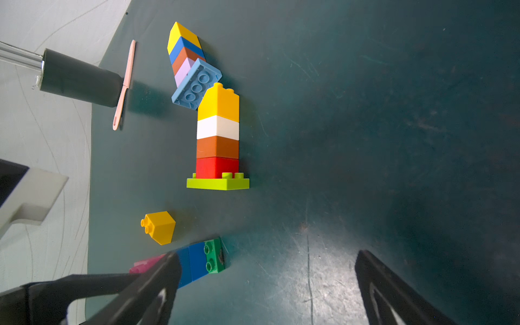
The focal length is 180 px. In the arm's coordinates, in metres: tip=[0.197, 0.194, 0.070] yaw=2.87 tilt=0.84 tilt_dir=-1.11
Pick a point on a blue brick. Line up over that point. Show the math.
Blue brick: at (204, 75)
Where the gripper would land: (312, 236)
Gap right in the picture ≈ -0.127 m
Gap up in the picture ≈ 0.164 m
Picture right, in the arm's axes = (cos(yaw), sin(yaw)) = (cos(2.87), sin(2.87)) = (-0.963, 0.268)
Picture up, in the arm's axes = (-sin(yaw), cos(yaw)) = (-0.268, -0.963)
Move = gap right × picture right + gap up × picture up = -0.127 × (-0.963, 0.268) + 0.164 × (-0.268, -0.963) = (0.078, -0.192) m
Goal = tip + move = (0.197, 0.194) + (0.078, -0.192) = (0.275, 0.002) m
Distance to move = √(0.078² + (-0.192)²) = 0.207 m
Lined up to begin with (within 0.02 m)? 0.207 ≥ 0.02, so no
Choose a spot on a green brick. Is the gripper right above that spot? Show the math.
Green brick: at (214, 252)
Where the gripper would land: (312, 236)
Gap right in the picture ≈ -0.108 m
Gap up in the picture ≈ -0.030 m
Picture right, in the arm's axes = (cos(yaw), sin(yaw)) = (cos(2.87), sin(2.87)) = (-0.963, 0.268)
Picture up, in the arm's axes = (-sin(yaw), cos(yaw)) = (-0.268, -0.963)
Move = gap right × picture right + gap up × picture up = -0.108 × (-0.963, 0.268) + (-0.030) × (-0.268, -0.963) = (0.112, 0.000) m
Goal = tip + move = (0.197, 0.194) + (0.112, 0.000) = (0.309, 0.194) m
Distance to move = √(0.112² + 0.000²) = 0.112 m
Lined up (within 0.02 m)? 0.112 ≥ 0.02, so no
